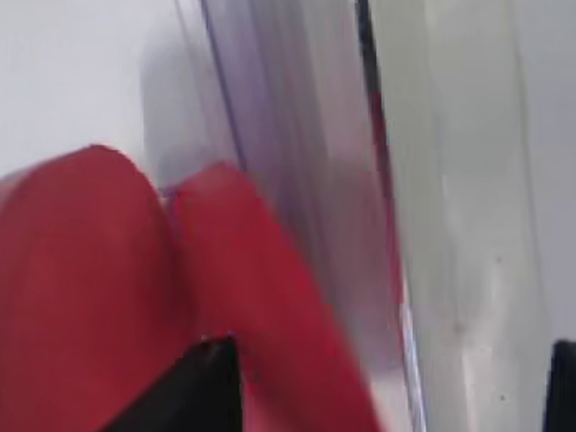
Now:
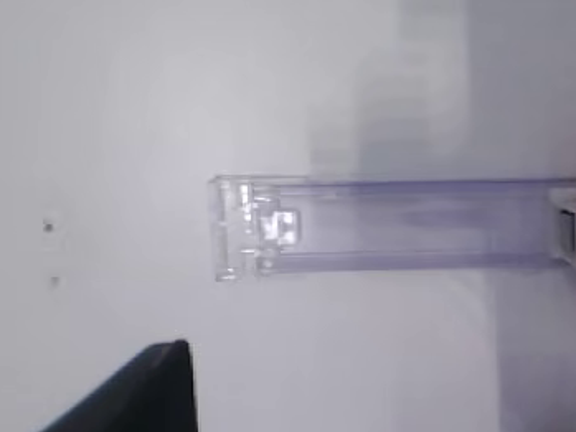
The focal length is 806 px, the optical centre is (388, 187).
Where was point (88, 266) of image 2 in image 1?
out of view
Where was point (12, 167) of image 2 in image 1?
out of view
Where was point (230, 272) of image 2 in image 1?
out of view
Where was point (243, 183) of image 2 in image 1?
out of view
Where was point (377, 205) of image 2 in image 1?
out of view
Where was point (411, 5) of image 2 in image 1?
out of view
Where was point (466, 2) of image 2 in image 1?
out of view
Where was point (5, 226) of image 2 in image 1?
out of view
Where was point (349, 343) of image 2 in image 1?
out of view
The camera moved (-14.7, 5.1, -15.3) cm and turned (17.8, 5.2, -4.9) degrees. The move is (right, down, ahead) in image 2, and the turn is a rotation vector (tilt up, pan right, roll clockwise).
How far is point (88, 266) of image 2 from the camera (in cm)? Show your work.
In image 1: out of view, so can't triangulate
Depth by eye: about 30.5 cm
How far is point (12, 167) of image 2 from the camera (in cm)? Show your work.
In image 1: out of view, so can't triangulate
Depth by eye: about 29.8 cm
